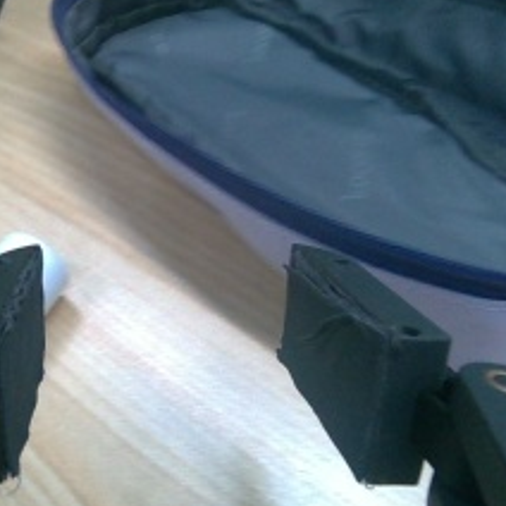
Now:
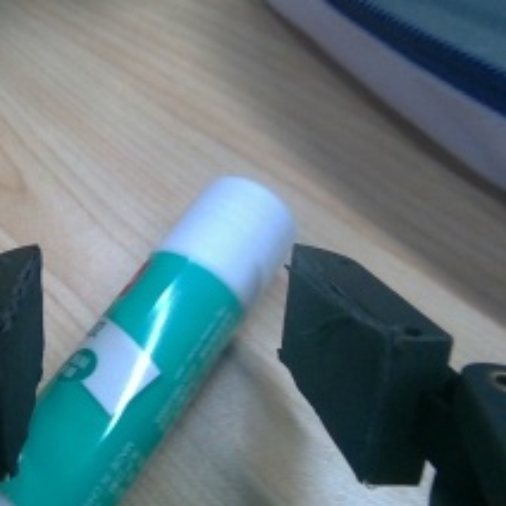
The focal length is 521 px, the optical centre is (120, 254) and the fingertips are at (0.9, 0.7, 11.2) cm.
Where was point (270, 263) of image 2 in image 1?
[48, 293]
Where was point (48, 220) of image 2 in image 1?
out of view
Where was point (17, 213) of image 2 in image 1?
out of view
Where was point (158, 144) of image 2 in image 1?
out of view
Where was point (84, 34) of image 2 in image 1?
out of view
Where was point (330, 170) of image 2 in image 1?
[121, 217]
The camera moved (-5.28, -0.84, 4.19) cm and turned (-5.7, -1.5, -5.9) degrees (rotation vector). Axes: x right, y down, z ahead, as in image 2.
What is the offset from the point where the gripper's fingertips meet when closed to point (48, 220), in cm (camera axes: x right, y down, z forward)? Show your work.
Match in image 1: out of view, so can't triangulate
Depth ≈ 14.7 cm
Right of the camera = (x − centre x) × depth ÷ focal length = (48 − 120) × 14.7 ÷ 521 = -2.0 cm
Down from the camera = (y − centre y) × depth ÷ focal length = (220 − 254) × 14.7 ÷ 521 = -1.0 cm
From the fingertips = (right, down, depth) − fingertips = (-2.0, -1.0, 14.7) − (0.9, 0.7, 11.2) = (-2.9, -1.7, 3.5) cm
If I closed now, would that point be between the fingertips? no
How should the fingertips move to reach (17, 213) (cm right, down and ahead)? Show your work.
Match in image 1: out of view, so can't triangulate
Depth ≈ 14.9 cm
Right of the camera = (x − centre x) × depth ÷ focal length = (17 − 120) × 14.9 ÷ 521 = -2.9 cm
Down from the camera = (y − centre y) × depth ÷ focal length = (213 − 254) × 14.9 ÷ 521 = -1.2 cm
From the fingertips = (right, down, depth) − fingertips = (-2.9, -1.2, 14.9) − (0.9, 0.7, 11.2) = (-3.8, -1.9, 3.7) cm
If I closed now, would that point be between the fingertips? no
